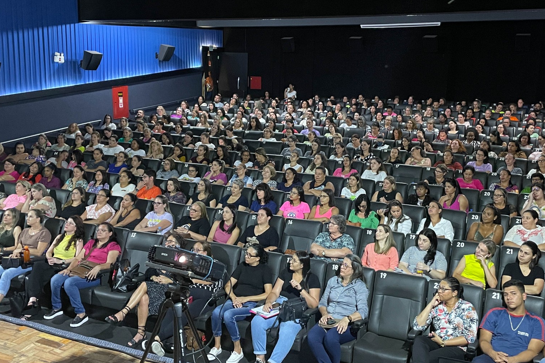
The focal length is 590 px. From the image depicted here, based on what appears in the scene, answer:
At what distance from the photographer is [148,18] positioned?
44.0 feet

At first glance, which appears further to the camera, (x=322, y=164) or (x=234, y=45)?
(x=234, y=45)

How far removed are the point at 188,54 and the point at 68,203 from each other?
13137mm

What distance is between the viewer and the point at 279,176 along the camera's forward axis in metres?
8.22

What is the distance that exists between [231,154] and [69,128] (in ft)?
14.1

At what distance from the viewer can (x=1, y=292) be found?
577 cm

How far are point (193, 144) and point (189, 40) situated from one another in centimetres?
978

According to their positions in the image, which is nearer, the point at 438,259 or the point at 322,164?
the point at 438,259

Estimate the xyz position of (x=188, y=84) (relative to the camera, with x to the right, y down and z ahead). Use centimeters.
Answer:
(-277, -321, 1946)

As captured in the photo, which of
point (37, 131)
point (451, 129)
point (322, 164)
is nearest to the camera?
point (322, 164)

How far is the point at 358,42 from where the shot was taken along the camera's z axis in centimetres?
1900

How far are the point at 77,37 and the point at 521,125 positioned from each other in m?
10.8

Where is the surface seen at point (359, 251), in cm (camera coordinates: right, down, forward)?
(88, 70, 588)

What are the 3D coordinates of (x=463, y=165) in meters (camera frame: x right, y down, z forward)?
(2.91, -0.24, 8.82)

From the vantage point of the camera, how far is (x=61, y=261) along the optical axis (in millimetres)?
5999

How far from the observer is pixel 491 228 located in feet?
19.5

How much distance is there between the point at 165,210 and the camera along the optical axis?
676 centimetres

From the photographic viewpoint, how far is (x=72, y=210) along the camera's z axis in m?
7.32

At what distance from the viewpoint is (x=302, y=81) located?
20.4 m

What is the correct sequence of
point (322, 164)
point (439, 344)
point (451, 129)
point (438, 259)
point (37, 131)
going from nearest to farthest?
point (439, 344) → point (438, 259) → point (322, 164) → point (451, 129) → point (37, 131)

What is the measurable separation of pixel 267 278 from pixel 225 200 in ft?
8.22

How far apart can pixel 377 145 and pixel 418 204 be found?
3.44 metres
